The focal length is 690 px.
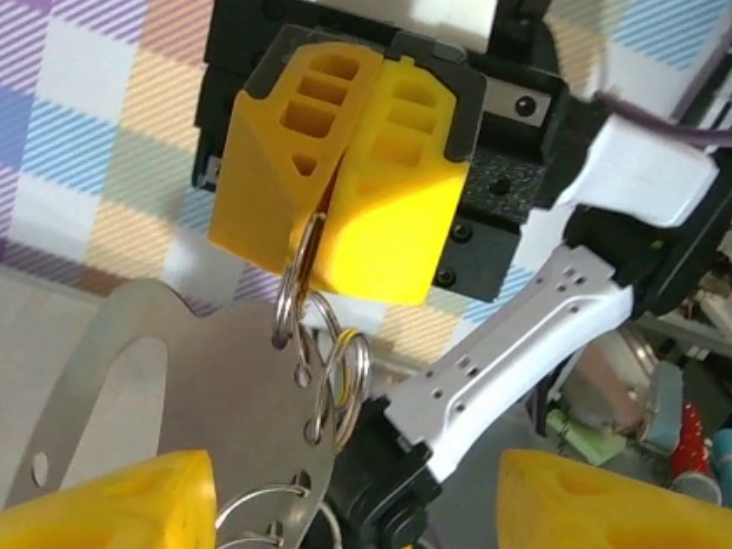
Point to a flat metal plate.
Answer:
(230, 389)

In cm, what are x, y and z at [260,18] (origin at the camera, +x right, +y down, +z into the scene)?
(-2.8, -6.9, 17.9)

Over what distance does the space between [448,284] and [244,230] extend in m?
0.085

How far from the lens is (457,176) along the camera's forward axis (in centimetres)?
13.4

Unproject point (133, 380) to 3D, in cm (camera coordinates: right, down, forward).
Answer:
(-21.9, 9.9, 64.5)

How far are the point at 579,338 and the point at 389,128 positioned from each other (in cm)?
39.9

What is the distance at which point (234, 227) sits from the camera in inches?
5.36

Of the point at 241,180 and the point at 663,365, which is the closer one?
the point at 241,180

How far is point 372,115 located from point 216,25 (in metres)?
0.066

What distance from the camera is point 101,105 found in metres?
0.693

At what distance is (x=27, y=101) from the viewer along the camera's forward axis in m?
0.688

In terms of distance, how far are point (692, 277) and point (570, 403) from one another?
1.188ft

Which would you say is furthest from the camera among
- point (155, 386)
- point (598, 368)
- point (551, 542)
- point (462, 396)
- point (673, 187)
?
point (598, 368)

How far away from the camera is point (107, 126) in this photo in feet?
2.309

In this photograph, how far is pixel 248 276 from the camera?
798 mm

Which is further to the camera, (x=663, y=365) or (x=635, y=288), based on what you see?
(x=663, y=365)

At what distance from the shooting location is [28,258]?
779 millimetres

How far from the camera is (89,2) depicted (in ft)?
2.109
